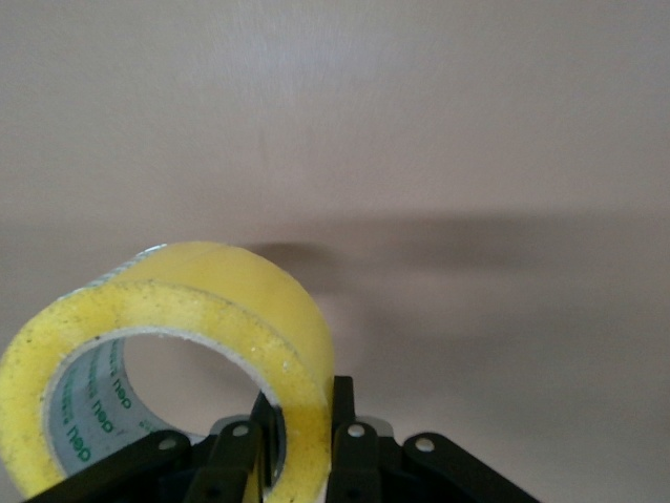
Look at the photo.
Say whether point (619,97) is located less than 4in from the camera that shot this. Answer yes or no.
no
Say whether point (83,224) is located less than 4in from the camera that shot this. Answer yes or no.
no
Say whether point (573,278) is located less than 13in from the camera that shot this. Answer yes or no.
yes
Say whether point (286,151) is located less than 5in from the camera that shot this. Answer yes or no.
no
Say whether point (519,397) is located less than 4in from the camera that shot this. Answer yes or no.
no
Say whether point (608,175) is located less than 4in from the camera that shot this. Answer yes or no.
no
